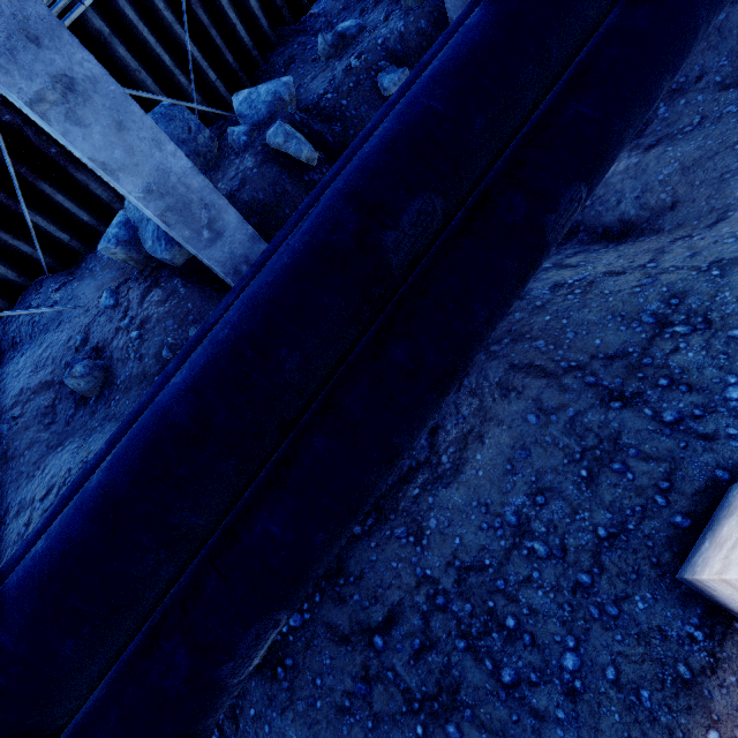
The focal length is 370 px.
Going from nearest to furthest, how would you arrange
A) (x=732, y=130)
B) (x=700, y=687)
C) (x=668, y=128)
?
(x=700, y=687) → (x=732, y=130) → (x=668, y=128)

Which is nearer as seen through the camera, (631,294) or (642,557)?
(642,557)

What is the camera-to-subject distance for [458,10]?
5.19 metres

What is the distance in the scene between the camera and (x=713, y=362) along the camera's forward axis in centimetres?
247

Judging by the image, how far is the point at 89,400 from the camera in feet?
16.5

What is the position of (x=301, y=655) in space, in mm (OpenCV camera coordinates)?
(-477, 2028, 2611)

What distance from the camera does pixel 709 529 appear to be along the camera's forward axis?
1.97 meters

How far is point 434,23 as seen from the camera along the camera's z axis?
581 cm

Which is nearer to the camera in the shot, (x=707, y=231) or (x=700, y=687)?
(x=700, y=687)

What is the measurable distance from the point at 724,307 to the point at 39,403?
7.73 meters

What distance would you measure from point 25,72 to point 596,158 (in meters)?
3.93

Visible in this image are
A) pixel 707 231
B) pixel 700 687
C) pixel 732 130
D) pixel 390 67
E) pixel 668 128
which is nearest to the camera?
pixel 700 687

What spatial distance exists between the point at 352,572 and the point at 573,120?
3490mm

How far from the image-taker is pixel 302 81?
22.1 feet

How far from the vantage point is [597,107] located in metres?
2.39

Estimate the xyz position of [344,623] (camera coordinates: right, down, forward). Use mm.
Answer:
(-177, 1811, 2629)

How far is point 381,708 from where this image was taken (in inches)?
94.3

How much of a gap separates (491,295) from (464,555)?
1786mm

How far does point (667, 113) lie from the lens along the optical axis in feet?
15.2

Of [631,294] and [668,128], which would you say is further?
[668,128]

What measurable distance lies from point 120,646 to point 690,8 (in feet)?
17.1

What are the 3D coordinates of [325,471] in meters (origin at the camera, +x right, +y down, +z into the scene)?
(-0.24, 0.57, 2.07)

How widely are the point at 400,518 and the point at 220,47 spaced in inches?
339
